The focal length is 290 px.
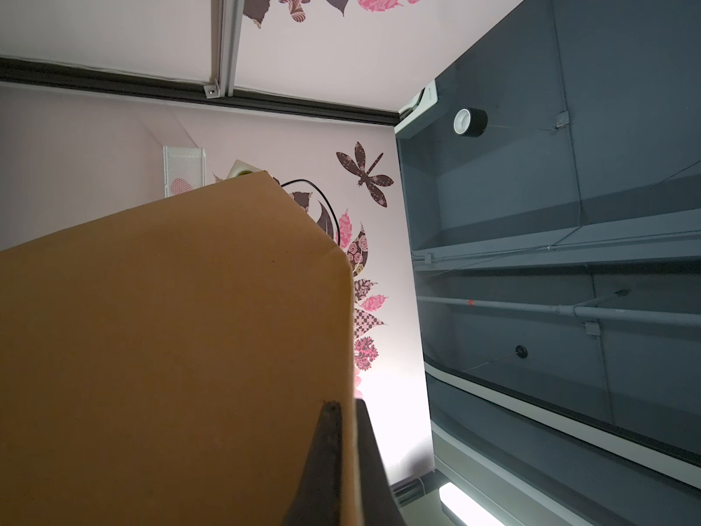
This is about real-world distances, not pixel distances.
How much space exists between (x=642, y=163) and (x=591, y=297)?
88.2cm

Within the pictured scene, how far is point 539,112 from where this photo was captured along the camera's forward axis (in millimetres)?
2407

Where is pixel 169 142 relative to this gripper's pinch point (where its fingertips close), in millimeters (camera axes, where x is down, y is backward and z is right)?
(-306, -552, -412)

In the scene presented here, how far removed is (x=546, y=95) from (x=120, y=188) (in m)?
2.90

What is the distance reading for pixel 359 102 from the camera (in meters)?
0.83

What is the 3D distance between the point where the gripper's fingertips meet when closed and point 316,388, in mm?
14

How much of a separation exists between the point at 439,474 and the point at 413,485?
8.5 cm

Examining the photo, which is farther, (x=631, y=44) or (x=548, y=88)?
(x=548, y=88)

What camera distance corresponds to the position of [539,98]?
2.40m

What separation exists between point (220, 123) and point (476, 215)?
2.80 metres

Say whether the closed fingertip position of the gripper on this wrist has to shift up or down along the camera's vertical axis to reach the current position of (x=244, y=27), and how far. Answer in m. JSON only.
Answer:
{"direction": "up", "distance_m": 0.462}

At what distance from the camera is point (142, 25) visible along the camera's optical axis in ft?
1.63

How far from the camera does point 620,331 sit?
2.09 metres

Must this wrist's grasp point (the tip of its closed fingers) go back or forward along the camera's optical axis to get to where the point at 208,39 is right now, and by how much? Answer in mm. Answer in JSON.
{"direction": "forward", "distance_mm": 452}

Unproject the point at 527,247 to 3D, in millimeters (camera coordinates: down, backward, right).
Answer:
(-113, -2203, 1283)

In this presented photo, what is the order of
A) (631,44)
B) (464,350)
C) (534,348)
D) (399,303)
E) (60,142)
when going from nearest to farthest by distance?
(60,142) < (399,303) < (631,44) < (534,348) < (464,350)

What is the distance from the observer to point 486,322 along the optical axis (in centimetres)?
299.3

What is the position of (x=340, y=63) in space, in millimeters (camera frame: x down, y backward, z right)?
(-430, -662, -25)

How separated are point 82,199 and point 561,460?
116.87 inches

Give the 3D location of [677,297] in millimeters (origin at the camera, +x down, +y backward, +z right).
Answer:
(191, -1829, 1931)

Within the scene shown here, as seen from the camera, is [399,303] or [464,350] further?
[464,350]

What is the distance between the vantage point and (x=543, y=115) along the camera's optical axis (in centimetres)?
238.5

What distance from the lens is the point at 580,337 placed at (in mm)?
2300

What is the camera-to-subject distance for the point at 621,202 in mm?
2020

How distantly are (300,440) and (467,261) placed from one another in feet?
9.32

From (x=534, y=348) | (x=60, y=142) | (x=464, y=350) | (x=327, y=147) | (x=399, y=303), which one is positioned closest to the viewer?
(x=60, y=142)

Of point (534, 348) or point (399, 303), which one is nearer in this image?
point (399, 303)
